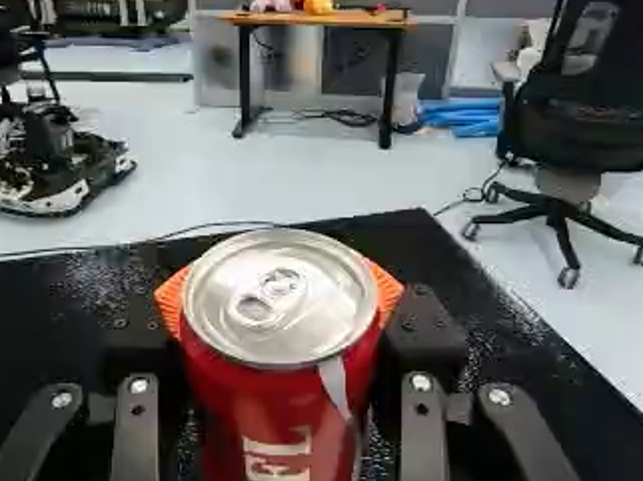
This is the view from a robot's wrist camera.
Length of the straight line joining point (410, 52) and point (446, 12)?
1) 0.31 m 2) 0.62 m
1)
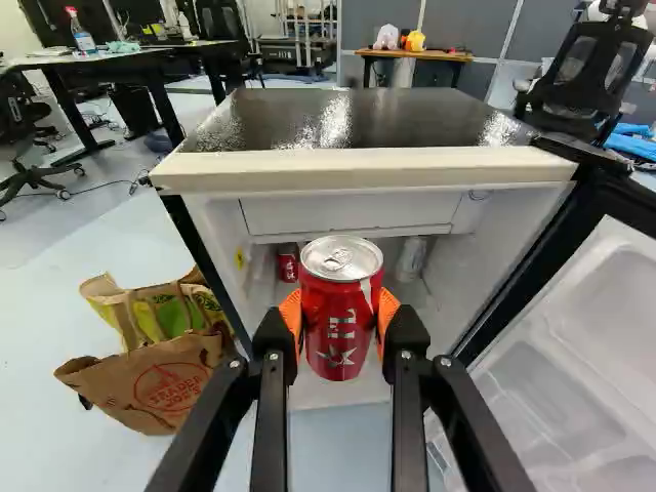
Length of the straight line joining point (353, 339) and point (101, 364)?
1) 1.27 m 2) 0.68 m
2)
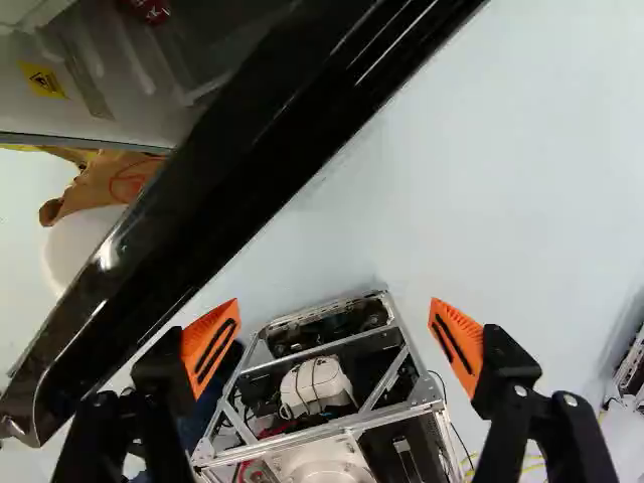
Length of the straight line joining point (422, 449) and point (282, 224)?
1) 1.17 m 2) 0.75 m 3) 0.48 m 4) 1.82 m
2)
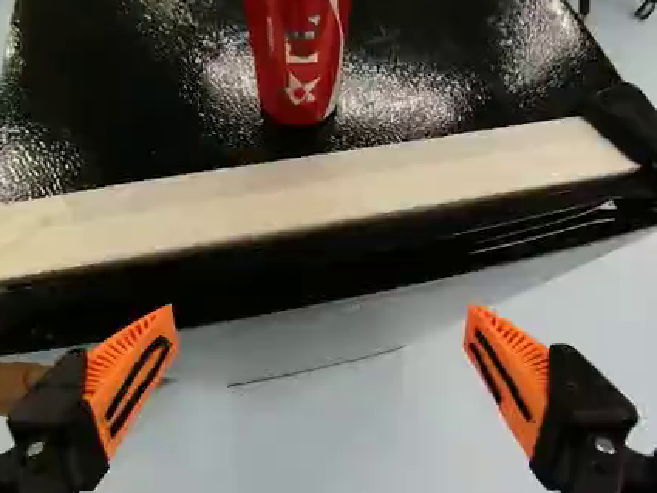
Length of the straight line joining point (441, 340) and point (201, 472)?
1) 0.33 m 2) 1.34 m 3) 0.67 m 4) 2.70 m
3)
